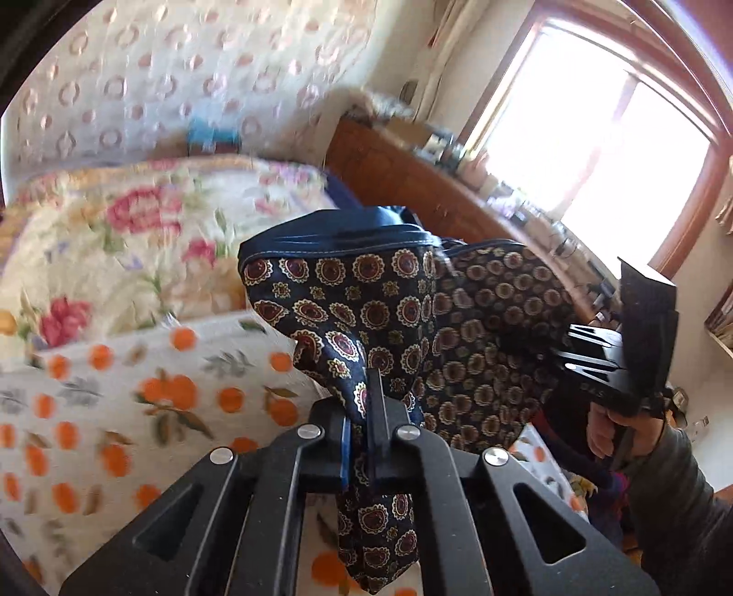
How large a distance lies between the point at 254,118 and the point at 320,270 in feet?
5.970

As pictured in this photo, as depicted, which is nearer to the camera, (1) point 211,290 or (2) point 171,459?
(2) point 171,459

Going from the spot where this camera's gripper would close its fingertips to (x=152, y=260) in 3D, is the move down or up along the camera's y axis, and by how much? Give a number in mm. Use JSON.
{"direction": "up", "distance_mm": 145}

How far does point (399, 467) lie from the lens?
6.7 cm

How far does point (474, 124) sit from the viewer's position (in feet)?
4.635

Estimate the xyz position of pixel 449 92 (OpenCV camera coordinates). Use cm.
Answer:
(61.1, -146.0, 143.0)

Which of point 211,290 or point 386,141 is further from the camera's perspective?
point 386,141

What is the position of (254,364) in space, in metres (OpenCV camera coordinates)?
(-0.080, 0.044, 0.205)

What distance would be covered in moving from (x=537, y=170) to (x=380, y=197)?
0.979 metres

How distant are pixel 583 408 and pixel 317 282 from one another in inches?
7.98

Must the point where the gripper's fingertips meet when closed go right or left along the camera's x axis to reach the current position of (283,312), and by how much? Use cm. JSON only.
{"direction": "left", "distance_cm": 3.1}

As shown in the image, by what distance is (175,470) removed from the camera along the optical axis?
12.6 centimetres

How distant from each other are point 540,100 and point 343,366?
1995mm

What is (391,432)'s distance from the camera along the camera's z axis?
0.266 ft

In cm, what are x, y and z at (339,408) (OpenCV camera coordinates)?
(-0.7, 3.5, 9.3)

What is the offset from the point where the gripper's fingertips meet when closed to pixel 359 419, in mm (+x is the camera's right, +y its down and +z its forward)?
(0, 3, -39)

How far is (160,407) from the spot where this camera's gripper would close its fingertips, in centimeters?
14.0

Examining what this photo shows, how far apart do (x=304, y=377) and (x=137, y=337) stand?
0.141m

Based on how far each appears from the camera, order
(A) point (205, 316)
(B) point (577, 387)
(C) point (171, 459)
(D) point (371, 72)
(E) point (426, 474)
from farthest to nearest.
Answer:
1. (D) point (371, 72)
2. (A) point (205, 316)
3. (B) point (577, 387)
4. (C) point (171, 459)
5. (E) point (426, 474)

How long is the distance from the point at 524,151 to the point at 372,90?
1.138m

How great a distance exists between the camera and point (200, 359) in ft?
0.610

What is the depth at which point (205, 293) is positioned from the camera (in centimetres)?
53.3

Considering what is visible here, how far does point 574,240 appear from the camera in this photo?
1.167 meters

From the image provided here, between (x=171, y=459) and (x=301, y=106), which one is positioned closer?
(x=171, y=459)

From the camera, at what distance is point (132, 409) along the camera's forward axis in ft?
0.443

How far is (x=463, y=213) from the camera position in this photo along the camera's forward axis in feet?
3.984

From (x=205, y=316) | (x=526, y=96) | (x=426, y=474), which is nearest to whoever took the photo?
(x=426, y=474)
